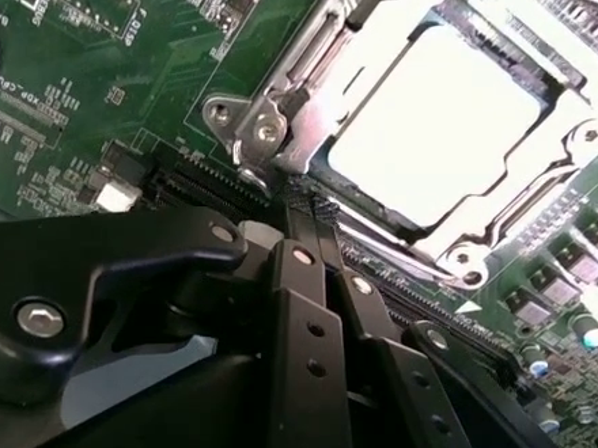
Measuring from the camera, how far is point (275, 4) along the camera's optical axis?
132 mm

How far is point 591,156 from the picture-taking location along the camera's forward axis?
0.494 feet

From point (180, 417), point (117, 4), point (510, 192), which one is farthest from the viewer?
point (510, 192)

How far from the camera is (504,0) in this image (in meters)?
0.132

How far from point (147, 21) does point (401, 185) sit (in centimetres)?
7.7

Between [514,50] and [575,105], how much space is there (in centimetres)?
2.1

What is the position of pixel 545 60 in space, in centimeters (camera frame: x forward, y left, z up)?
(13.7, -5.9, 3.9)

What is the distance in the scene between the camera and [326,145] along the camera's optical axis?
0.145m

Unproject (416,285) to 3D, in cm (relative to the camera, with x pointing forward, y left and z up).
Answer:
(17.6, -3.7, -2.0)

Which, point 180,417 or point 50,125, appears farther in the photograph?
point 50,125

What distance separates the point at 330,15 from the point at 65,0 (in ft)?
0.210

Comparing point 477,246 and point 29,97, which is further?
point 477,246

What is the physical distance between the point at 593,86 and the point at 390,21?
2.23 inches

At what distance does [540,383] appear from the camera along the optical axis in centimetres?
20.1

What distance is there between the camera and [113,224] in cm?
9.7

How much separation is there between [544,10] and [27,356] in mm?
134

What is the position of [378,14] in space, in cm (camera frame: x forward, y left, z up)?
(12.8, -1.8, 4.8)

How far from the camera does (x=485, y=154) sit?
0.147 m

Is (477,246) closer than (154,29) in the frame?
No

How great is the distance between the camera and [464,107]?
139 mm

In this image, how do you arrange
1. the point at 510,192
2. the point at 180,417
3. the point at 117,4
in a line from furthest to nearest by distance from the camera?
the point at 510,192 > the point at 117,4 > the point at 180,417

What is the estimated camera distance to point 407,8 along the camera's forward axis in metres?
0.128

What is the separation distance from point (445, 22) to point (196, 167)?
0.238ft
